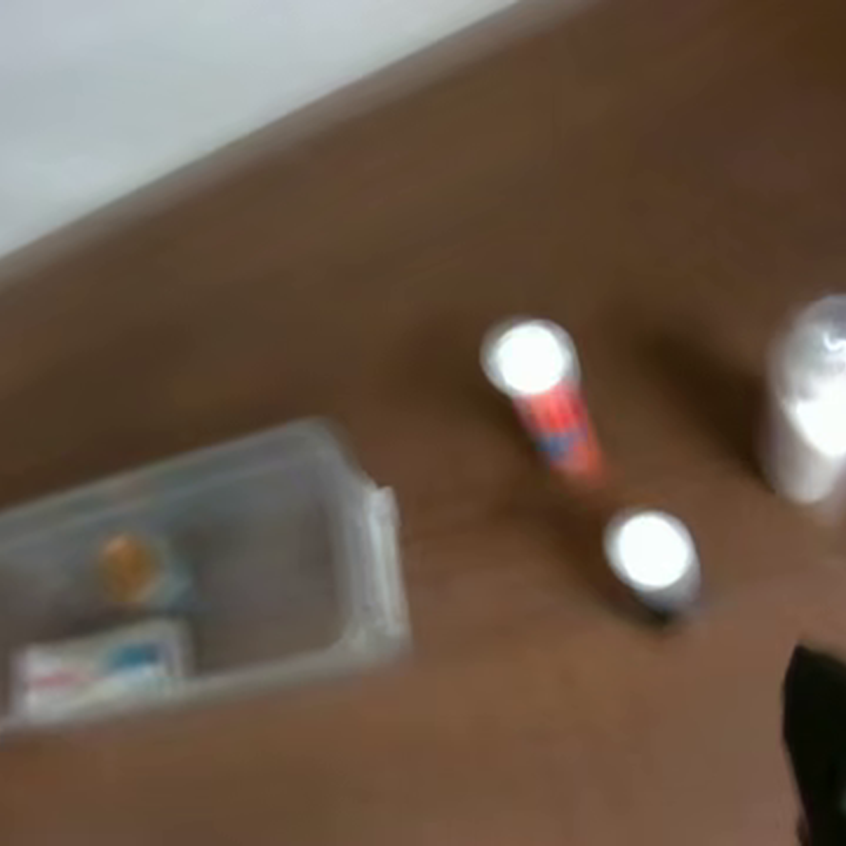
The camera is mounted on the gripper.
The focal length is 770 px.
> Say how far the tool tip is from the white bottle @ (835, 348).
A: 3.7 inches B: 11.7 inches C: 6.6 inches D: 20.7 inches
B
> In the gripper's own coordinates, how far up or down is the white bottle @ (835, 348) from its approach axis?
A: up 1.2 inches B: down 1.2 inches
B
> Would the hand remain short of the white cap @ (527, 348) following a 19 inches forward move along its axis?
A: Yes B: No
B
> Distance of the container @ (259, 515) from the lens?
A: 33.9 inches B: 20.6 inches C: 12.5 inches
B
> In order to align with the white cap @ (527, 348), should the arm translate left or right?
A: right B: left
A
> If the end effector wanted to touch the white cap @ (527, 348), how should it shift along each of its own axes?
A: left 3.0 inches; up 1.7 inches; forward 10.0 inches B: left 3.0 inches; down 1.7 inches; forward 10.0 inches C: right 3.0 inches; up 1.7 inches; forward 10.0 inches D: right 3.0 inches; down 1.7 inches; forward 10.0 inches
D
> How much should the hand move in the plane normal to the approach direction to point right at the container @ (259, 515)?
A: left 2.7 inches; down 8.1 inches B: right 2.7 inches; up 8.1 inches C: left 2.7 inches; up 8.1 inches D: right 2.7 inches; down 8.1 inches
A
